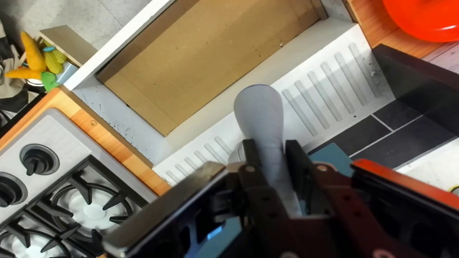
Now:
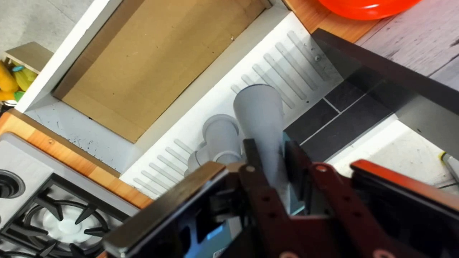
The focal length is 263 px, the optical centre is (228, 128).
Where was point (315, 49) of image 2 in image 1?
[373, 64]
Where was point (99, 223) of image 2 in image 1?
[126, 212]
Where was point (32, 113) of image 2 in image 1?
[79, 92]
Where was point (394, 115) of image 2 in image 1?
[457, 139]
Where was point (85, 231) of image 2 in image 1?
[110, 218]
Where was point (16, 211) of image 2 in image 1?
[45, 189]
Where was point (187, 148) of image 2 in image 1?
[226, 147]
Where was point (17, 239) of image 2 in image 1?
[40, 217]
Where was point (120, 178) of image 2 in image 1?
[153, 169]
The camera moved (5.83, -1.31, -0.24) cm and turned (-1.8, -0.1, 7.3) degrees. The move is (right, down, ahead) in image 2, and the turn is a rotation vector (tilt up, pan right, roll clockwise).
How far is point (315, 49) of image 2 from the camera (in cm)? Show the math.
In image 1: (373, 64)
Lens distortion: small
With the camera's turn undone = (373, 64) rotated by (1.8, 0.1, -7.3) degrees = (365, 37)
Disparity in x = 365 - 315 = 50 px
Pixels from centre = 365 - 228 = 137 px
Depth = (focal length · move right - pixels from centre · move ahead) / disparity = (263 · 5.83 - 137 · (-0.24)) / 50 = (1533.29 - (-32.88)) / 50 = 1566.17 / 50 = 31.3 cm
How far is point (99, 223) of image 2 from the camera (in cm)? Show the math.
In image 1: (126, 212)
Lens distortion: small
With the camera's turn undone = (126, 212) rotated by (1.8, 0.1, -7.3) degrees = (138, 215)
Disparity in x = 138 - 99 = 39 px
Pixels from centre = 138 - 228 = -90 px
Depth = (focal length · move right - pixels from centre · move ahead) / disparity = (263 · 5.83 - (-90) · (-0.24)) / 39 = (1533.29 - 21.6) / 39 = 1511.69 / 39 = 38.8 cm
